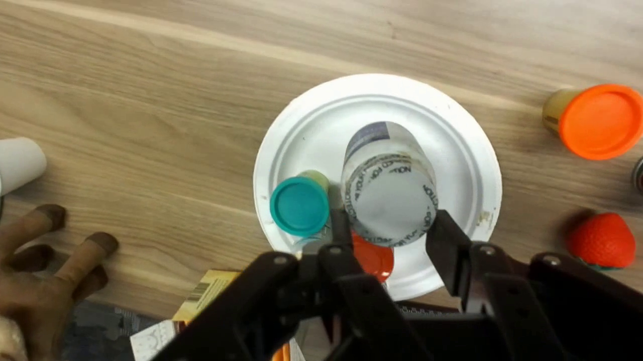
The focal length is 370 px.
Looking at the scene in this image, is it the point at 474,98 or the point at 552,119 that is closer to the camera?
the point at 552,119

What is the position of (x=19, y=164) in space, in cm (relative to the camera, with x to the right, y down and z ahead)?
(-29.9, -1.8, 36.3)

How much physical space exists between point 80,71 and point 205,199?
0.561ft

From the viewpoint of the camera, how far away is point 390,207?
166 millimetres

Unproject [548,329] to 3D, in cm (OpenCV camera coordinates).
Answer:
(5.0, 3.3, 8.2)

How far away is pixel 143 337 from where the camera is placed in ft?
1.100

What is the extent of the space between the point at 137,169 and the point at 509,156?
35.9cm

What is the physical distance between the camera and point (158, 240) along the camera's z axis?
1.335 feet

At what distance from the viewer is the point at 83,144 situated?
0.382 meters

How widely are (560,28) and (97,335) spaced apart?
762 millimetres

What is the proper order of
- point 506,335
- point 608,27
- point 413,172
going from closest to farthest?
point 506,335
point 413,172
point 608,27

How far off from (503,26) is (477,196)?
5.46 inches

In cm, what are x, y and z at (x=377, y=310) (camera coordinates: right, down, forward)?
(1.3, 3.1, 8.9)

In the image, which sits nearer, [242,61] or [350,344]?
[350,344]

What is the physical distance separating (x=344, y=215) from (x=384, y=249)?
103 mm

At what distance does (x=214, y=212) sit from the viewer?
38.4 cm

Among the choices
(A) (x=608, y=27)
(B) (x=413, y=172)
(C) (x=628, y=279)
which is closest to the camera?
(B) (x=413, y=172)

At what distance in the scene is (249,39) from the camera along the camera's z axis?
0.322m

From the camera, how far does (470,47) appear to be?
298mm

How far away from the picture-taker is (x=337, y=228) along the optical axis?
145mm

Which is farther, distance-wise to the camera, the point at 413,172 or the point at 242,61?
the point at 242,61

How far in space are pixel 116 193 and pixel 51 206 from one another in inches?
3.11

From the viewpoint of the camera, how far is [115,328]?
63.9cm
